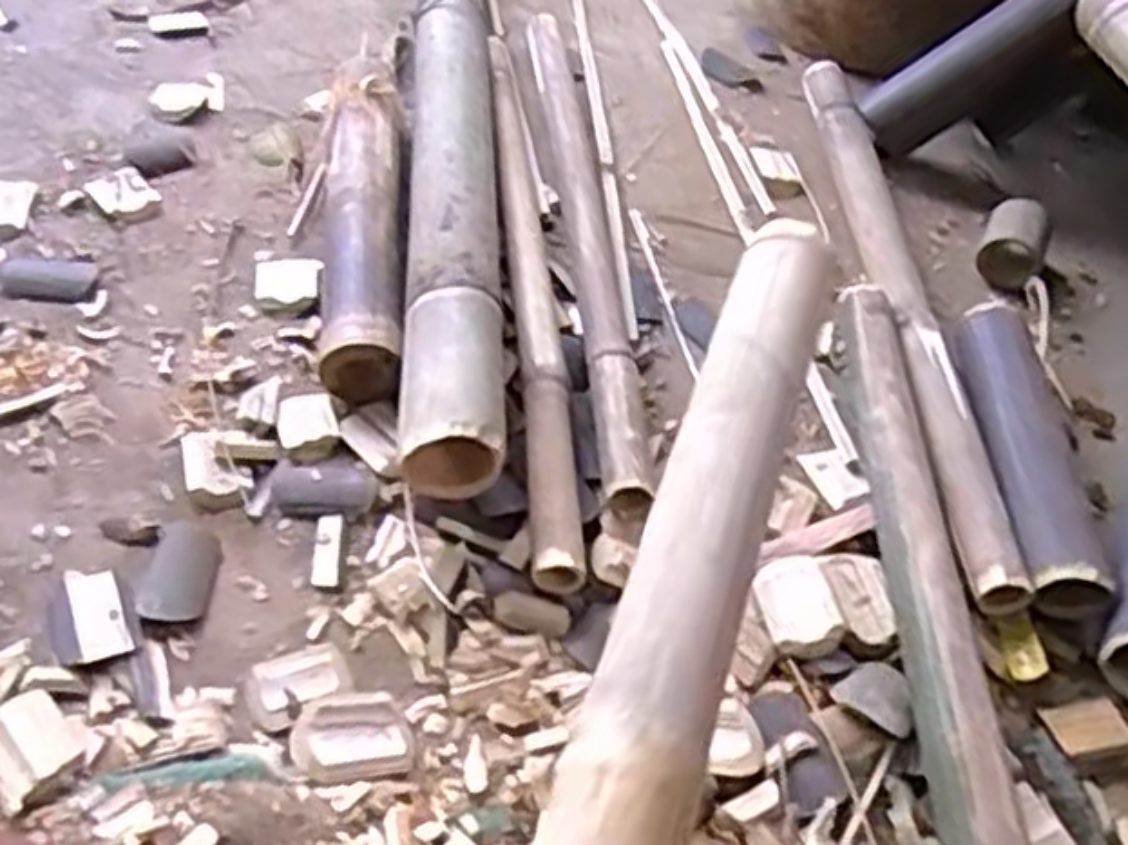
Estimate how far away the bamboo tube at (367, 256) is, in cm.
94.7
